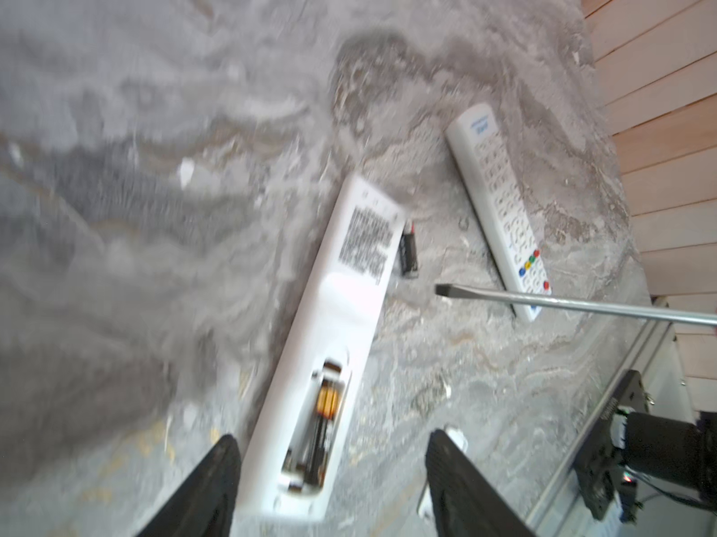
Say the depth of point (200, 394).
14.0 cm
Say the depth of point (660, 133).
53.2 cm
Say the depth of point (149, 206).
13.6 cm
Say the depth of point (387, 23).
24.4 cm
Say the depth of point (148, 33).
14.4 cm
